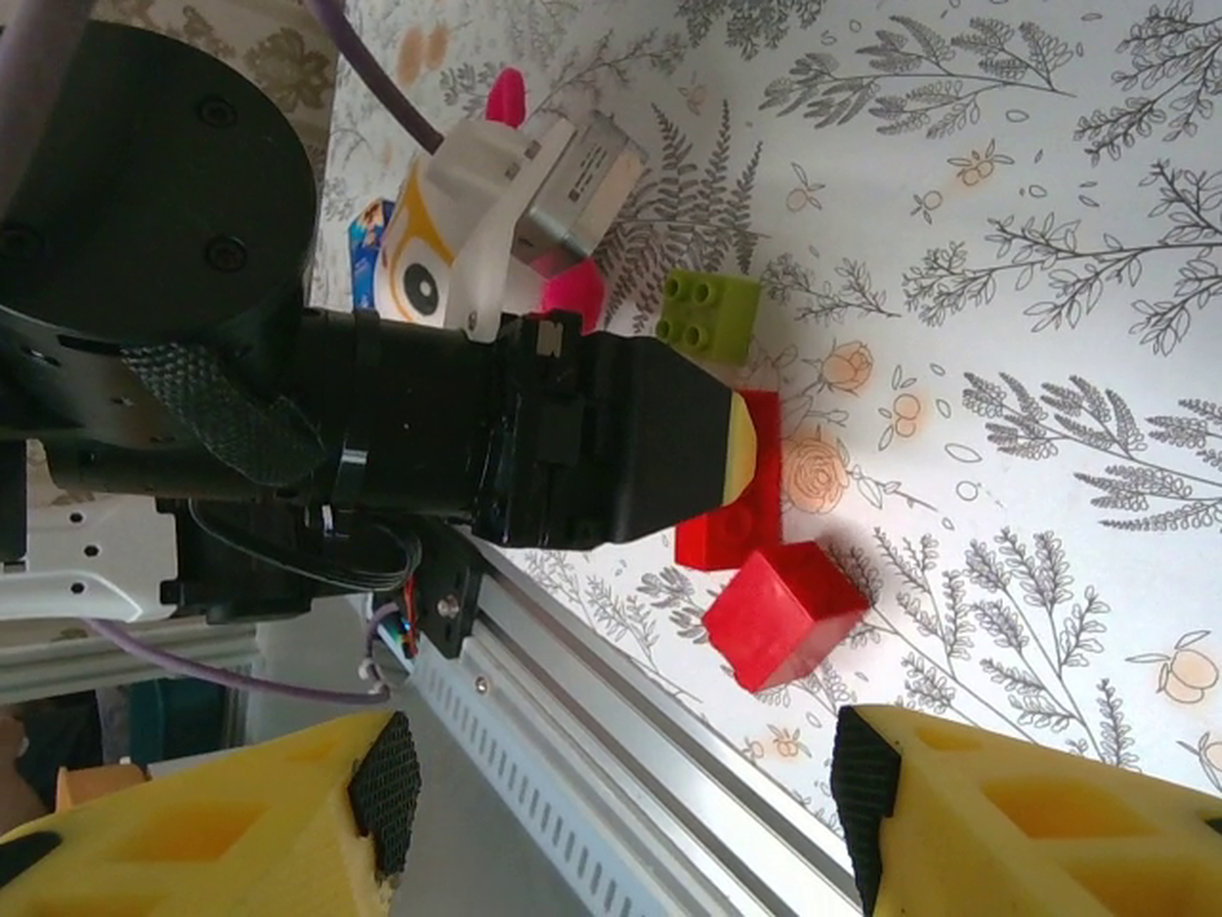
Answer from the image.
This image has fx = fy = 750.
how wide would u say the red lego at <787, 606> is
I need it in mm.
47
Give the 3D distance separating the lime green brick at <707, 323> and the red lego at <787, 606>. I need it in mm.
107
